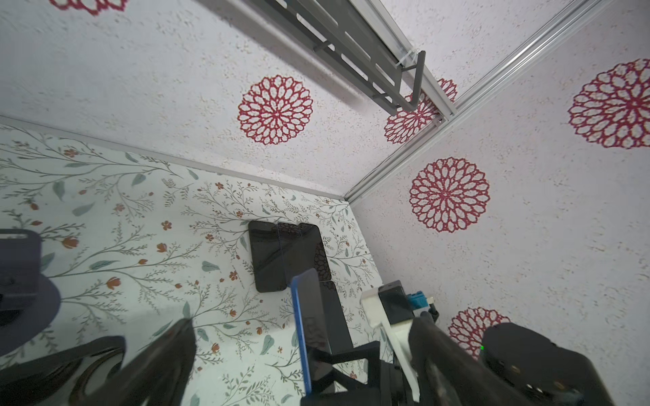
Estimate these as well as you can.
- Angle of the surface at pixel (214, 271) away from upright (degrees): 90
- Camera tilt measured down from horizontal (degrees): 32
